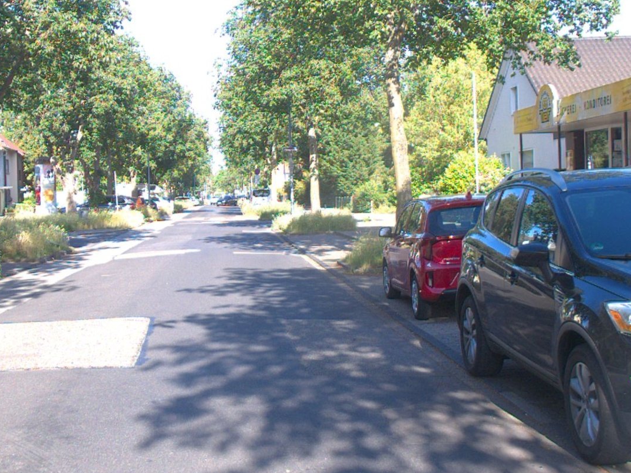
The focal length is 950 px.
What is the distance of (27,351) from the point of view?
31.5 feet

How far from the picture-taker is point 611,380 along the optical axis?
18.2 ft

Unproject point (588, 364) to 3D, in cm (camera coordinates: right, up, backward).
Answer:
(160, -71, -581)

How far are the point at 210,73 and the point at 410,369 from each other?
101ft

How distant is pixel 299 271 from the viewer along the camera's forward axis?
64.2 feet

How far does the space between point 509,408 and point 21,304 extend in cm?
886

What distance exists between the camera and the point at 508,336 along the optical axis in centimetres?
752

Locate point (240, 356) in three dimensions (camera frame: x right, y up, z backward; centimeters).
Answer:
(-73, -110, -920)

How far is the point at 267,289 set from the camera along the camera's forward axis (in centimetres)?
1585

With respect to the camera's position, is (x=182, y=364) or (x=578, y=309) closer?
(x=578, y=309)

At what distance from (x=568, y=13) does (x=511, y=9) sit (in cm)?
117

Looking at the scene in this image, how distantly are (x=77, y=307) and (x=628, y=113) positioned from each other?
53.8 ft

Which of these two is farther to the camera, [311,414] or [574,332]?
[311,414]

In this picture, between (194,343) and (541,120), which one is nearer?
(194,343)

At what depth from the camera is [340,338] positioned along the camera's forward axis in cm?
1045

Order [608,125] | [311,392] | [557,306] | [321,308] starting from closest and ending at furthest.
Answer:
[557,306] → [311,392] → [321,308] → [608,125]

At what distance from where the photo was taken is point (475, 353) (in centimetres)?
852

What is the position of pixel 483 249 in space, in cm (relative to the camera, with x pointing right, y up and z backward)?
(143, -10, -829)

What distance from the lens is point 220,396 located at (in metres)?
7.32

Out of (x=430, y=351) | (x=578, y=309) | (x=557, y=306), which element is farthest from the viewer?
(x=430, y=351)

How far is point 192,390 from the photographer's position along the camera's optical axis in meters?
7.55

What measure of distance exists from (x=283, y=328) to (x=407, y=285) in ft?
7.70

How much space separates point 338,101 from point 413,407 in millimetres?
29046
